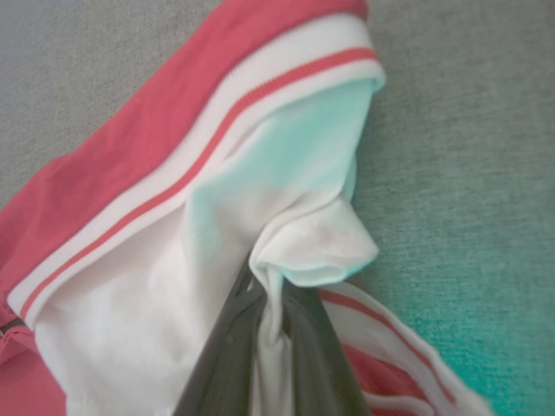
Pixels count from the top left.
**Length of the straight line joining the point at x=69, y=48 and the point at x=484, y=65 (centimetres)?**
It's about 21.0 cm.

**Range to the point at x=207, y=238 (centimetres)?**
The depth is 8.7 cm.

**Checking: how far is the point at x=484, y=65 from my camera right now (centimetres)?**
Its depth is about 8.9 cm.

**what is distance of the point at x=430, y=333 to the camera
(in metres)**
The depth is 0.082 m.

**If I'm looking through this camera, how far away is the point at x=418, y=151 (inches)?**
Around 3.6 in.

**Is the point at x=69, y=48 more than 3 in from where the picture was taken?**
yes

